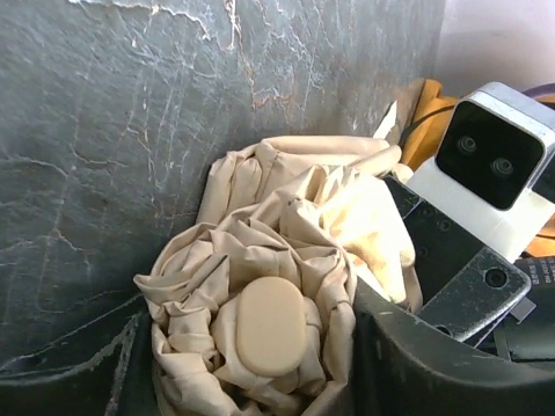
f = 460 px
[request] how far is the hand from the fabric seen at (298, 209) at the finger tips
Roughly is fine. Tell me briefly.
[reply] Close to 0.04 metres.
